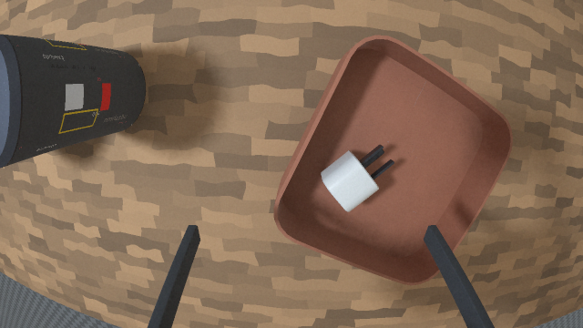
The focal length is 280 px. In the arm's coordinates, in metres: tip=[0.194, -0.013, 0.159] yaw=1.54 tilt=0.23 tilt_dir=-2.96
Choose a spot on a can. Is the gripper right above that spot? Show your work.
Can: pixel (63, 95)
Where the gripper would land: (311, 180)
Error right in the image ≈ -0.125 m
Error up in the image ≈ 0.064 m
Image right, in the arm's axes = (cos(yaw), sin(yaw)) = (cos(1.54), sin(1.54)) = (0.031, 1.000)
Image up, in the arm's axes = (-sin(yaw), cos(yaw)) = (-1.000, 0.031)
Move = error right × image right + error up × image up = -0.125 × (0.031, 1.000) + 0.064 × (-1.000, 0.031) = (-0.068, -0.123) m
Target = tip + move = (0.194, -0.013) + (-0.068, -0.123) = (0.126, -0.136) m
Length of the move = √((-0.068)² + (-0.123)²) = 0.141 m
Lined up (within 0.02 m)? 0.141 ≥ 0.02, so no
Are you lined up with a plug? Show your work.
Plug: pixel (353, 178)
Where the gripper would land: (311, 180)
Error right in the image ≈ 0.024 m
Error up in the image ≈ 0.012 m
Image right, in the arm's axes = (cos(yaw), sin(yaw)) = (cos(1.54), sin(1.54)) = (0.031, 1.000)
Image up, in the arm's axes = (-sin(yaw), cos(yaw)) = (-1.000, 0.031)
Move = error right × image right + error up × image up = 0.024 × (0.031, 1.000) + 0.012 × (-1.000, 0.031) = (-0.011, 0.024) m
Target = tip + move = (0.194, -0.013) + (-0.011, 0.024) = (0.183, 0.011) m
Length of the move = √((-0.011)² + 0.024²) = 0.026 m
Lined up (within 0.02 m)? 0.026 ≥ 0.02, so no
